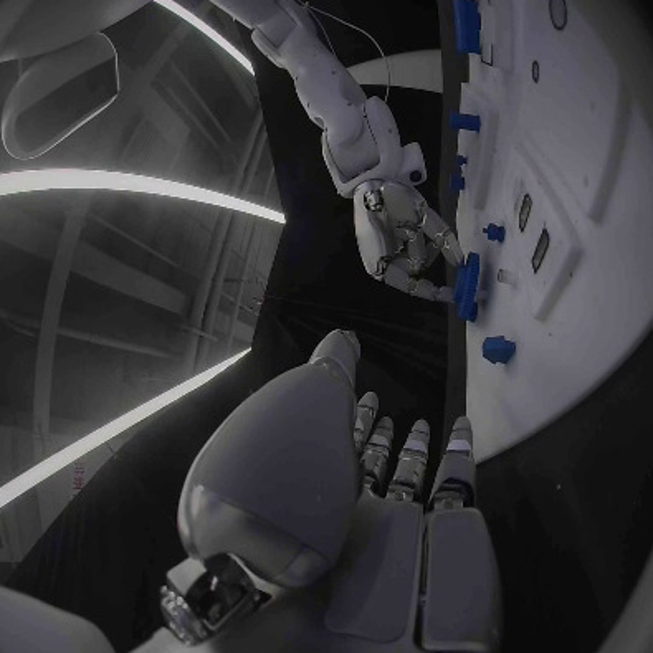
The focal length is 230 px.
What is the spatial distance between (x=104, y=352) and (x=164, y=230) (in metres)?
1.085

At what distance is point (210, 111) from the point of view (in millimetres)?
1819

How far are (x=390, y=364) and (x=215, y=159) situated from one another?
2.437 metres

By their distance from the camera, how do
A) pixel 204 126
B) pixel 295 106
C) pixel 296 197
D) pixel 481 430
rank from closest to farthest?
pixel 481 430 → pixel 295 106 → pixel 296 197 → pixel 204 126

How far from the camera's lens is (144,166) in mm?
1493

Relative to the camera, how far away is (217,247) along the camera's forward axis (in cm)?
191.5

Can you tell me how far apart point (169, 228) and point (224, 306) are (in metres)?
0.840

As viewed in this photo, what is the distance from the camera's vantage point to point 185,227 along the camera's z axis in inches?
75.76

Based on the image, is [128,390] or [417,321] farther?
[128,390]

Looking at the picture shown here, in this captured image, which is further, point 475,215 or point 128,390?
point 128,390

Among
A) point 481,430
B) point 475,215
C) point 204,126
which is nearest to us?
point 481,430

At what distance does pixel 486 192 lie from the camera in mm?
181

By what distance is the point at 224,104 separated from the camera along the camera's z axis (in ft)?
6.287

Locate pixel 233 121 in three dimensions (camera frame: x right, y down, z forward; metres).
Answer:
(-0.998, -1.902, 2.075)

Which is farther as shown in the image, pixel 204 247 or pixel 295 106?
pixel 204 247

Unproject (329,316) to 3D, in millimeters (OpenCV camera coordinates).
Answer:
(18, -43, 1231)

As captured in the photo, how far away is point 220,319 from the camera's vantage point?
6.947 ft

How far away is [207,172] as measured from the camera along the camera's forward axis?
204.0 centimetres

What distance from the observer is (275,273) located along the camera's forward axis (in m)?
1.379

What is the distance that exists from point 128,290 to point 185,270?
0.663 metres

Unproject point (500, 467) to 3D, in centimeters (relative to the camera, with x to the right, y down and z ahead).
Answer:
(12.2, 7.4, 11.9)

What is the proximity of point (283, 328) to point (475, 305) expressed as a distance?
1.147 meters

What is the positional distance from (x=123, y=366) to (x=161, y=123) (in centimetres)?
192.9
